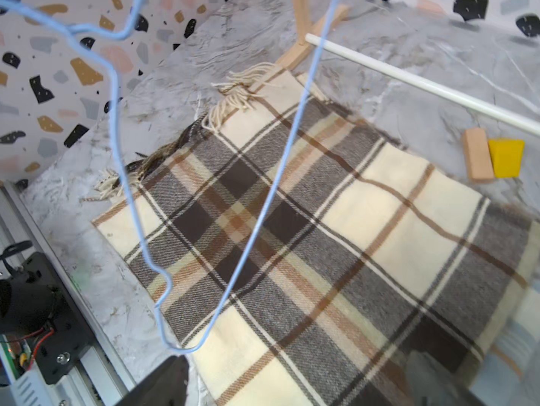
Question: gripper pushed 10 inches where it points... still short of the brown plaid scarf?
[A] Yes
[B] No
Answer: B

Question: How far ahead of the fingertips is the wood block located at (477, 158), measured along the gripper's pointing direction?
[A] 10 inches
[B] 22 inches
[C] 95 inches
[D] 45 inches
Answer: A

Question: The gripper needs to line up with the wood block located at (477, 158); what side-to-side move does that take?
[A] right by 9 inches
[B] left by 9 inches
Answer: A

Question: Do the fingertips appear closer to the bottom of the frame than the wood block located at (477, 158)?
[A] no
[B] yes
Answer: B

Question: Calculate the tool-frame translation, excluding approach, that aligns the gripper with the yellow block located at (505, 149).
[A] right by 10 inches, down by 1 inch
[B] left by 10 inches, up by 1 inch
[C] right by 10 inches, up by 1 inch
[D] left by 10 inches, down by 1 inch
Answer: C

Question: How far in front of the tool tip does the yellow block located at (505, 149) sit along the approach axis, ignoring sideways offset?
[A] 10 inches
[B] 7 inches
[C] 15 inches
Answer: A

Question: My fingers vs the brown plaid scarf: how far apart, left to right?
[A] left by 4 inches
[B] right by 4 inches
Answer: B

